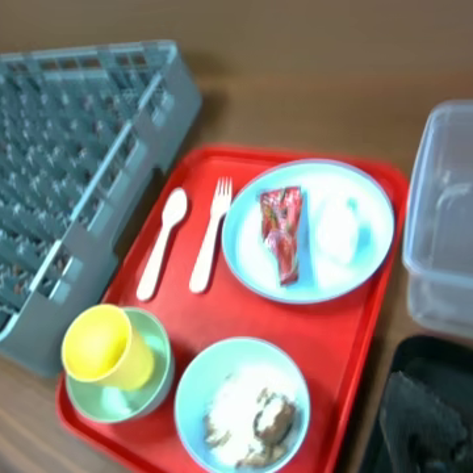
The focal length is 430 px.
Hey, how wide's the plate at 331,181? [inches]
Roughly 7.3 inches.
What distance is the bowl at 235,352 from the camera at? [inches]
Roughly 16.8 inches.
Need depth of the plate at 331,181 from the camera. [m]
Roughly 0.501 meters.
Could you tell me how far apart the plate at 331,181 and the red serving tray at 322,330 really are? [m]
Roughly 0.179 meters.
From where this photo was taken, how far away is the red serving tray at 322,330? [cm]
Roughly 42.5 centimeters.
